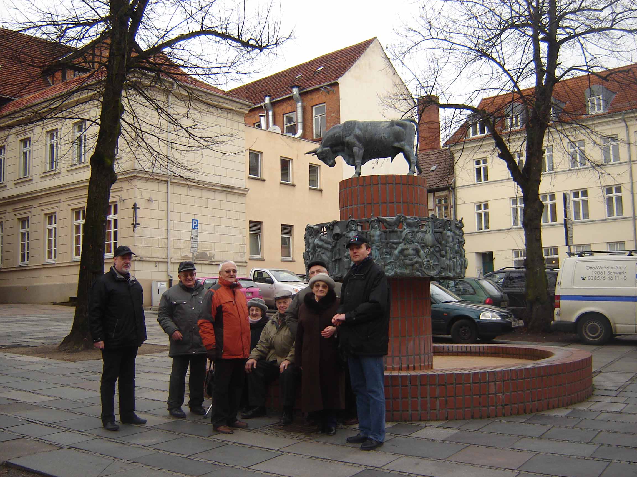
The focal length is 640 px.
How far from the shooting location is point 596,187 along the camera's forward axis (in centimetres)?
3697

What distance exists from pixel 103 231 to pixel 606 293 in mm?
11189

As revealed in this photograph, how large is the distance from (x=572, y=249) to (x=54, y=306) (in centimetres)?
2820

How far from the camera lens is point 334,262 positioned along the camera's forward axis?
7.75 m

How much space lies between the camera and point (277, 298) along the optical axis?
7.47m

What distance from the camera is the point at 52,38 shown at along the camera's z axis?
1319 cm

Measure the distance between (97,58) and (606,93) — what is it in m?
31.5

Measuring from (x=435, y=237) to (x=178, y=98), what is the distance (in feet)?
32.0

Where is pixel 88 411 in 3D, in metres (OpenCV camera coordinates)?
(-2.73, 2.05, 7.59)

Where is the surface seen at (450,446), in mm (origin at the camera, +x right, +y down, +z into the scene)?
(1190, 1886, 5796)

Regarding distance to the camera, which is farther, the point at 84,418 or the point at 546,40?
the point at 546,40

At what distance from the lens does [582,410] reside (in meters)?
7.33

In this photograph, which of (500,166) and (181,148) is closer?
(181,148)

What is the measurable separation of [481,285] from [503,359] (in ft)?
30.9

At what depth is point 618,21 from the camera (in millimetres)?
15281

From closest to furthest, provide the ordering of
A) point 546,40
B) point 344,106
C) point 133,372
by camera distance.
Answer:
point 133,372 < point 546,40 < point 344,106

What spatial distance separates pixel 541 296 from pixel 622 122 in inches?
888

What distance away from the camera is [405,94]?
1834 cm

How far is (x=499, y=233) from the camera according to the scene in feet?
135

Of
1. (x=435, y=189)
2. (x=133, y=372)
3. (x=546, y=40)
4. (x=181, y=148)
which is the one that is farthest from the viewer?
(x=435, y=189)

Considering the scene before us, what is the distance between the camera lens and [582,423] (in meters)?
6.62

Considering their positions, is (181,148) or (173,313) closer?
(173,313)

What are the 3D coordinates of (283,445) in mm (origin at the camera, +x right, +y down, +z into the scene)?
(-332, 1953, 6035)
